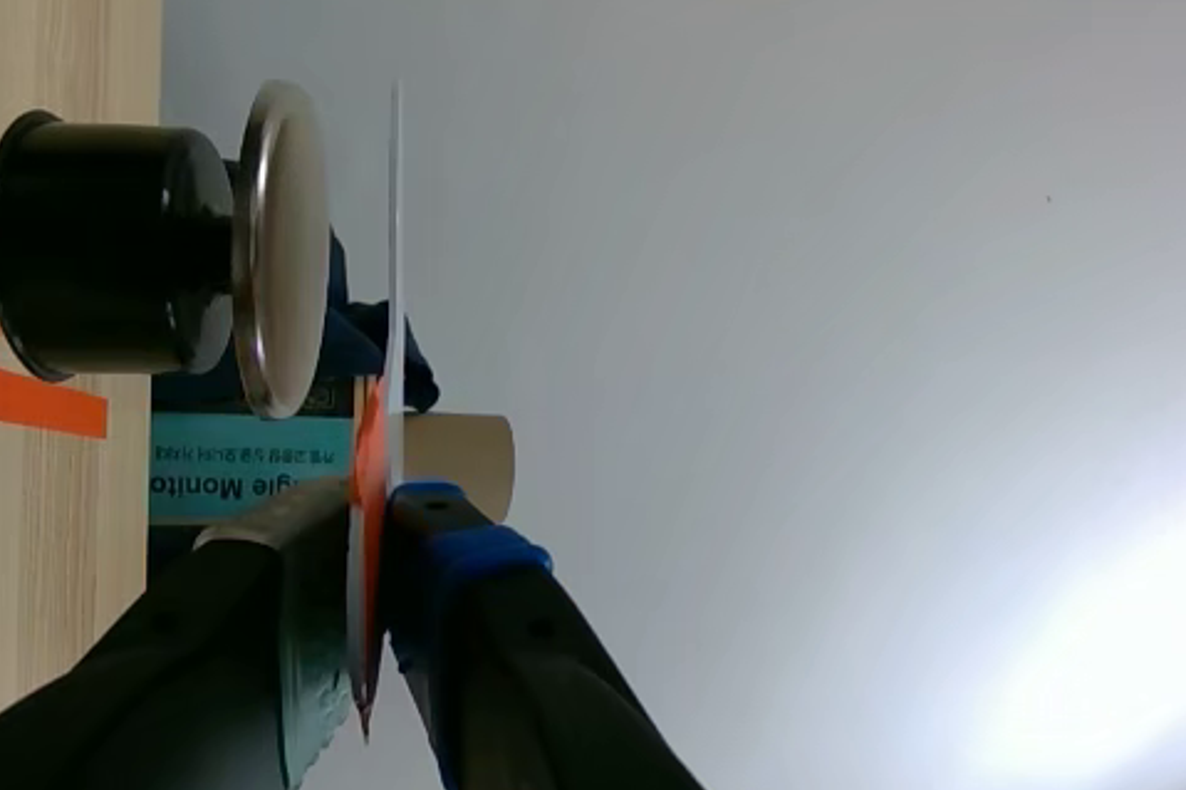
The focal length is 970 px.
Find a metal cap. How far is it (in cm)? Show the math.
Location: (278, 196)
Endpoints: (279, 82), (279, 417)
Apparent size = 417 − 82 = 335 px
Real size ≈ 4.7 cm
Depth = focal length × real size / apparent size = 970 × 4.7 / 335 = 13.6 cm
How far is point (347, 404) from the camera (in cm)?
60.6
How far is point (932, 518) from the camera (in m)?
1.36
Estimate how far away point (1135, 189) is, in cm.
104.6
